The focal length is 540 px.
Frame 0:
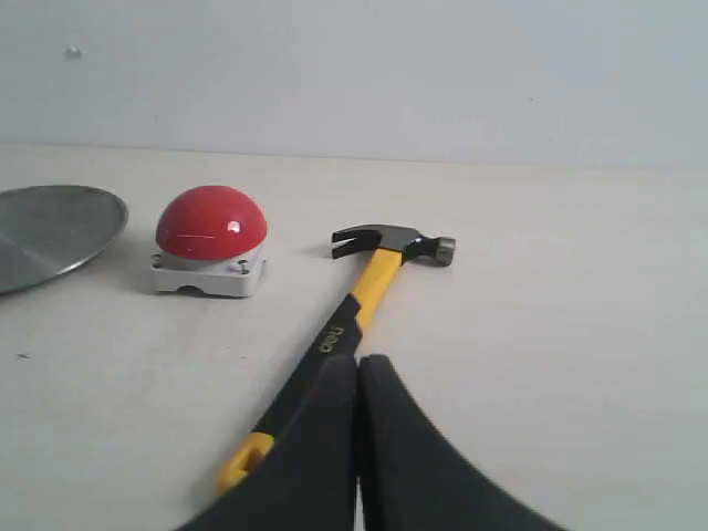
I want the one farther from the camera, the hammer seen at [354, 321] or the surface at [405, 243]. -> the surface at [405, 243]
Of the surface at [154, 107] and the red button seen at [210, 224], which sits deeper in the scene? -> the surface at [154, 107]
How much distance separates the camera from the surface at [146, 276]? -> 47.2 centimetres
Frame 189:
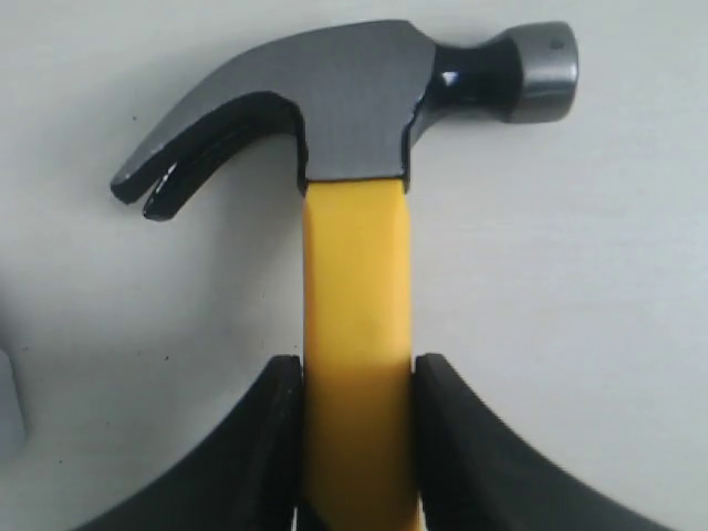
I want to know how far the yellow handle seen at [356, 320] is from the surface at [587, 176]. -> 8.7 centimetres
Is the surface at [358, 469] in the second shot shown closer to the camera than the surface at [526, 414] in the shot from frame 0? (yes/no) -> yes
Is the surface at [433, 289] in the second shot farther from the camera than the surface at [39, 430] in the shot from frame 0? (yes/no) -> no
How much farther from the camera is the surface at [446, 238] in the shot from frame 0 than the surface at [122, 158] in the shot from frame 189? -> 32.6 centimetres
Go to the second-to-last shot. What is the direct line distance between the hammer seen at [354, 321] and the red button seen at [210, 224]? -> 13.6 centimetres
